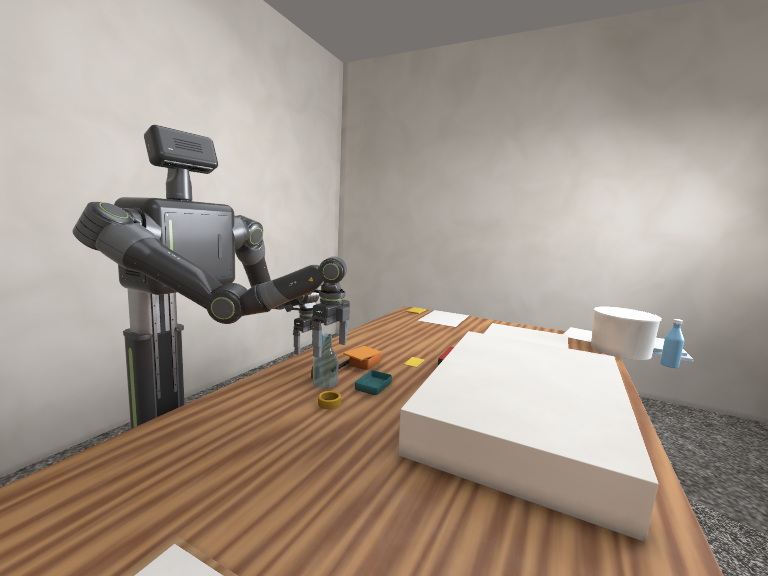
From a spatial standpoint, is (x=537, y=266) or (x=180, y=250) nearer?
(x=180, y=250)

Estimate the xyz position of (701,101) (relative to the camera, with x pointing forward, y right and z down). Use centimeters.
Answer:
(263.2, 232.1, -136.3)

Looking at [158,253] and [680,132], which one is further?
[680,132]

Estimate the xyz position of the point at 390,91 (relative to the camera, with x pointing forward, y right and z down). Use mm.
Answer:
(3661, 66, -1998)

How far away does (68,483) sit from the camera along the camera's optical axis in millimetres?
762

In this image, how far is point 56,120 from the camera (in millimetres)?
1791

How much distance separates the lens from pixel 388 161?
3769mm

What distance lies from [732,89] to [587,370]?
9.319 feet

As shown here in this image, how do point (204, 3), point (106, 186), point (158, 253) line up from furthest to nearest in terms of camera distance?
point (204, 3)
point (106, 186)
point (158, 253)

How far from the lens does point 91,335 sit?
2041 millimetres

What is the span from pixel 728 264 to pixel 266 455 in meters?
3.43

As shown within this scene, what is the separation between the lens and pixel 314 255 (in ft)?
12.48

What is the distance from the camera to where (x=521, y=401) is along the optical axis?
94.1 centimetres

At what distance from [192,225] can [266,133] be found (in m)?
2.29

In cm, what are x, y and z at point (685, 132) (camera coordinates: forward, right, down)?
(269.4, 225.6, -116.3)

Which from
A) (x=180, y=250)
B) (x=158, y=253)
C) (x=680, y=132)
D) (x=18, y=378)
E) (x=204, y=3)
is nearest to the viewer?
(x=158, y=253)

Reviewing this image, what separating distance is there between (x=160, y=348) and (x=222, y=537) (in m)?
0.78

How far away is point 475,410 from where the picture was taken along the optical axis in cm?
89.0

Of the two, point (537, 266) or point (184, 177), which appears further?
point (537, 266)

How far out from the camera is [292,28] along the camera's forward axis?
3133mm

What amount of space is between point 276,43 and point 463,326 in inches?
109.19

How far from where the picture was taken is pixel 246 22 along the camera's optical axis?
2.71 m

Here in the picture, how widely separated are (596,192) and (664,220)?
53.4 centimetres
